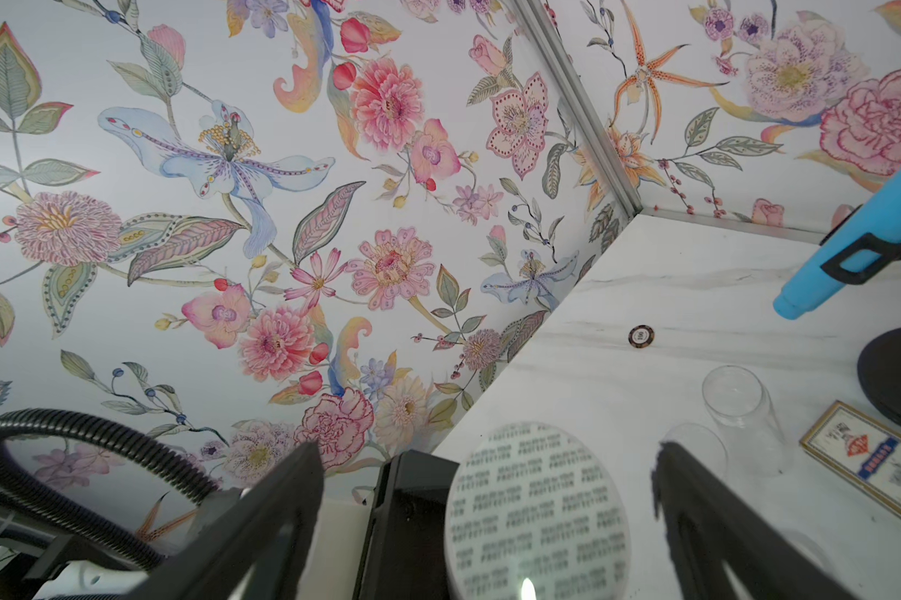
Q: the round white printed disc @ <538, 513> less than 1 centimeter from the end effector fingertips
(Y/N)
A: N
